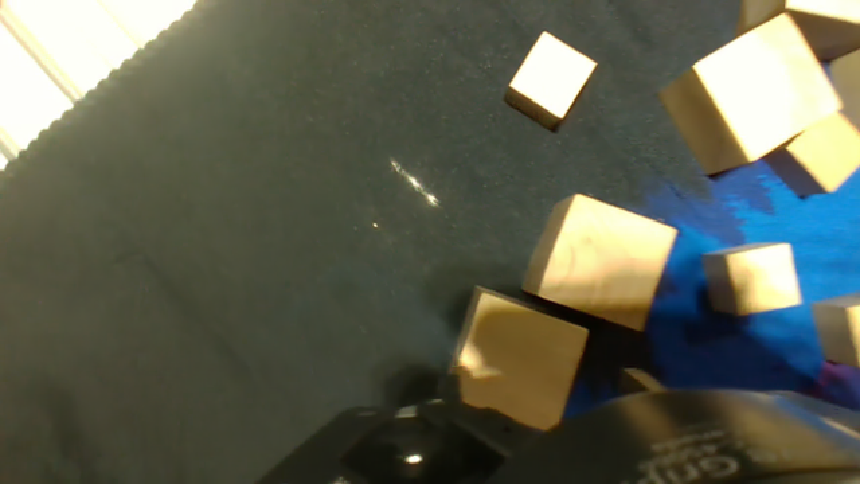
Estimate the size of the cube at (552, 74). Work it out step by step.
Actual span ≈ 3.7 cm
Edges: (528, 115), (570, 47)
Span in pixels = √((570 − 528)² + (115 − 47)²) = 80 px
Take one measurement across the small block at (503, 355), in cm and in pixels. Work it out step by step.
Actual span ≈ 5.1 cm
Edges: (462, 342), (573, 379)
Span in pixels = √((573 − 462)² + (379 − 342)²) = 117 px
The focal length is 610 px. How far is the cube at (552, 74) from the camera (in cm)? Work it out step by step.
Depth = focal length × actual span ÷ span in pixels = 610 × 3.7 ÷ 80 = 28.2 cm
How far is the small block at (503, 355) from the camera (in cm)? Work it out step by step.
Depth = focal length × actual span ÷ span in pixels = 610 × 5.1 ÷ 117 = 26.6 cm
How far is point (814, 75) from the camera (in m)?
0.27
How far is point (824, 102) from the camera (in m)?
0.27
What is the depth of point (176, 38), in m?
0.32
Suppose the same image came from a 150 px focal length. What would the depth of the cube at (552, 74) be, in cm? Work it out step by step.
Depth = focal length × actual span ÷ span in pixels = 150 × 3.7 ÷ 80 = 6.9 cm
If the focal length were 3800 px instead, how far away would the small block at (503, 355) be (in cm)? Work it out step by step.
Depth = focal length × actual span ÷ span in pixels = 3800 × 5.1 ÷ 117 = 165.6 cm
